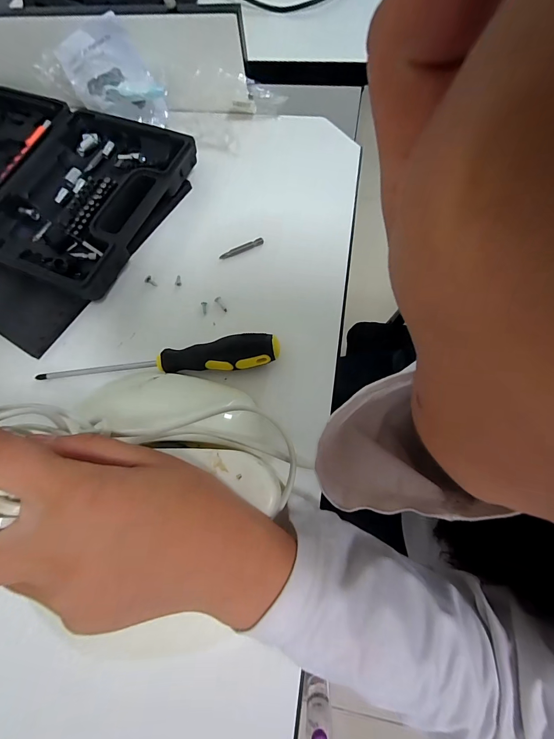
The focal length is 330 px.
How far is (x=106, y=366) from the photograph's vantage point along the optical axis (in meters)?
0.31

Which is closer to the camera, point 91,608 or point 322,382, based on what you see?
point 91,608

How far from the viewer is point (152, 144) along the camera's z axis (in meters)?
0.37

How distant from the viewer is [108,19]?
356mm

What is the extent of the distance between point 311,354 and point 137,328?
0.559 feet

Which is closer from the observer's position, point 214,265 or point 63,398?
point 63,398

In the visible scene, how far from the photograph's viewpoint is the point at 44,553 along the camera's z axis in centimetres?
12.9

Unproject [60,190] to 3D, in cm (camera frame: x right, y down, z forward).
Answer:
(-23.5, -19.4, 36.3)

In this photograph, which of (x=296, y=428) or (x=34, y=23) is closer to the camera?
(x=296, y=428)

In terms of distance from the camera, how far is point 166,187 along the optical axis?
34.1cm

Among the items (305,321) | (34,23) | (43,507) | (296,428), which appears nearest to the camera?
(43,507)

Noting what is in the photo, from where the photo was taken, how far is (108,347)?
1.042 feet

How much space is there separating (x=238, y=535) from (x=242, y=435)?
9.7cm

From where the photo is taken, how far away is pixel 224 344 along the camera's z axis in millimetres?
284

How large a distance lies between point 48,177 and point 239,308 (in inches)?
10.33

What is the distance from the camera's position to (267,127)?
40.7 centimetres

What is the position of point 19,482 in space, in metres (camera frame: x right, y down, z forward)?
(-0.100, 0.044, 0.129)

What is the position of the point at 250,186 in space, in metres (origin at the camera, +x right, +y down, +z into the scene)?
(-0.030, -0.208, 0.380)

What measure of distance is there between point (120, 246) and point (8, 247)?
11.5cm

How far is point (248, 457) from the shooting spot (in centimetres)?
20.2

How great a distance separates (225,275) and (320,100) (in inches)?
13.12

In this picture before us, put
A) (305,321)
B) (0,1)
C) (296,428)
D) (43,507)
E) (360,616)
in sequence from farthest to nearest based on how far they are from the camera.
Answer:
(0,1) > (305,321) > (296,428) > (360,616) > (43,507)

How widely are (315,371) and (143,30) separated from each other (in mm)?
410
